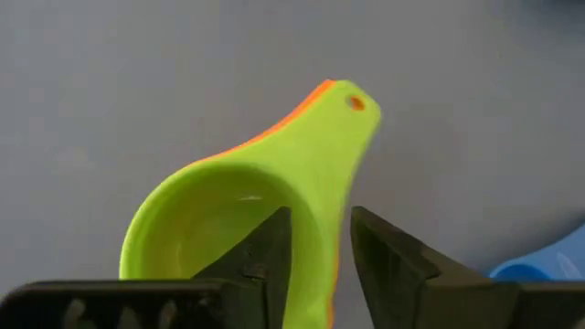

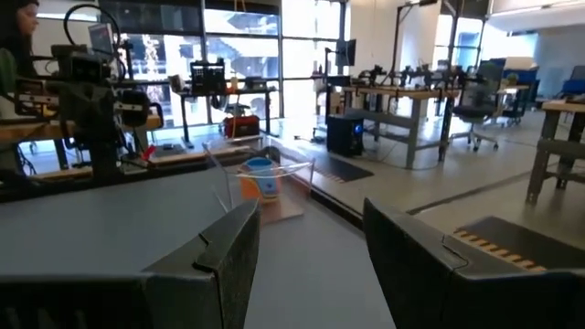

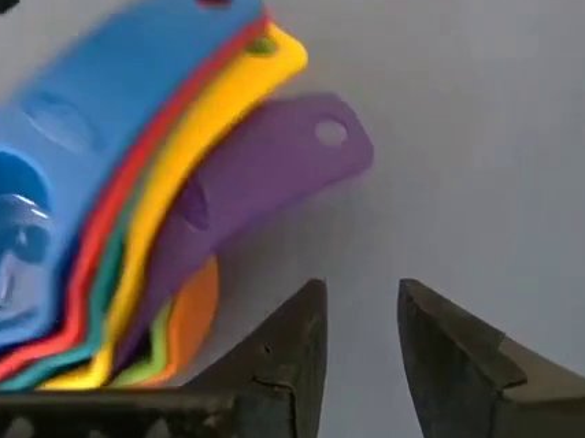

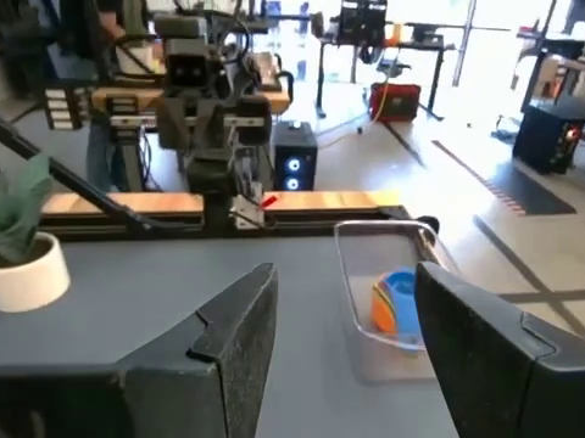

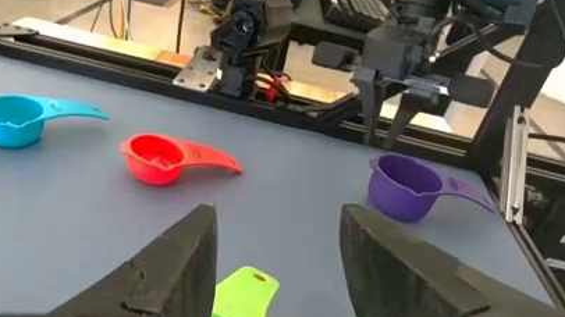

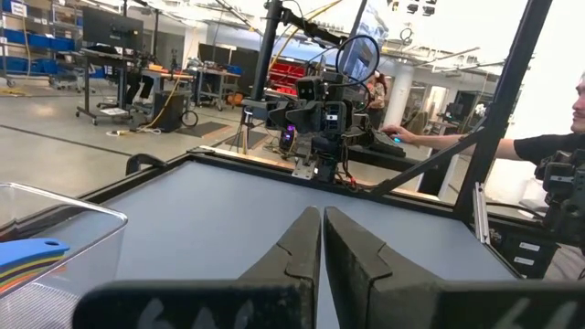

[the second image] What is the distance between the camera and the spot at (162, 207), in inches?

Around 23.6 in

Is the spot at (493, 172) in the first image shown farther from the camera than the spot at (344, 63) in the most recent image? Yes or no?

No

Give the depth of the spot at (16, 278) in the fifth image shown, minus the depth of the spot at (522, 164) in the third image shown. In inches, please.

5.8 in

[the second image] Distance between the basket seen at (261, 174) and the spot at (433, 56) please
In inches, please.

Around 206.4 in

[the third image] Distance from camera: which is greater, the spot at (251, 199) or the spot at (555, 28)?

The spot at (555, 28)

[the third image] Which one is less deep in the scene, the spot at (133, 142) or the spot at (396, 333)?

The spot at (133, 142)

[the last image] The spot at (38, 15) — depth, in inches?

Around 178.8 in

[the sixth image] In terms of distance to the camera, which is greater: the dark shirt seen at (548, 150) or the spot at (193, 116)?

The spot at (193, 116)

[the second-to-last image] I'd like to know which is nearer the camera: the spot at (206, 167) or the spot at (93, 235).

The spot at (93, 235)

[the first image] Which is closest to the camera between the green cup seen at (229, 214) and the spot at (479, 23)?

The green cup seen at (229, 214)

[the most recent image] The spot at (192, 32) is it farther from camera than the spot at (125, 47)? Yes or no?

Yes

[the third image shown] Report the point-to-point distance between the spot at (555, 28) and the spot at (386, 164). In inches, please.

Around 3.6 in

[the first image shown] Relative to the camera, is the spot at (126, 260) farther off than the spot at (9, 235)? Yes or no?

No

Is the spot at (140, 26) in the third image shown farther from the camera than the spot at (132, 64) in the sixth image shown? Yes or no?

No

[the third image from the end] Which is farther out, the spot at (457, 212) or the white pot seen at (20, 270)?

The spot at (457, 212)

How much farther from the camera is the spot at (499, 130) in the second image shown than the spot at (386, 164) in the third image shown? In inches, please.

183.4 in

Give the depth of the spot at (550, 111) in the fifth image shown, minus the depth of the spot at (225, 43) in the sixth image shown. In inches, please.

-57.7 in

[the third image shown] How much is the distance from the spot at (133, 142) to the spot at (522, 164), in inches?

Around 5.4 in

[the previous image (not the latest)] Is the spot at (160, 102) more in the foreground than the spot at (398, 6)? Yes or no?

No

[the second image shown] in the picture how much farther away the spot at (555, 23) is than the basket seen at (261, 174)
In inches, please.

Around 155.4 in

